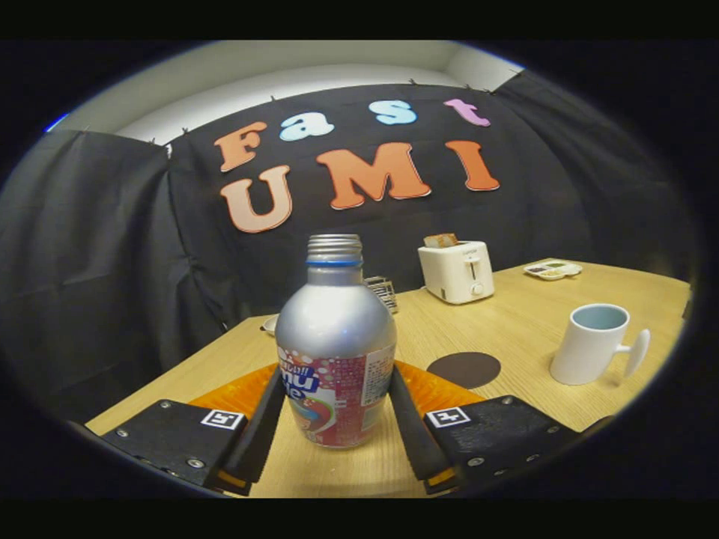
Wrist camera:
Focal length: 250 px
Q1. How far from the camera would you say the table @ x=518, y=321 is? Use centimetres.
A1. about 34.9 cm

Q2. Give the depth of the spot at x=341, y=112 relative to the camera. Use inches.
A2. about 28.7 in

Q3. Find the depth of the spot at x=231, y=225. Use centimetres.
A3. about 82.9 cm

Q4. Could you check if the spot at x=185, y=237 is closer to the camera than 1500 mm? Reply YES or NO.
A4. YES

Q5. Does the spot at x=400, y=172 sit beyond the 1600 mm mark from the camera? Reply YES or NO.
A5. NO

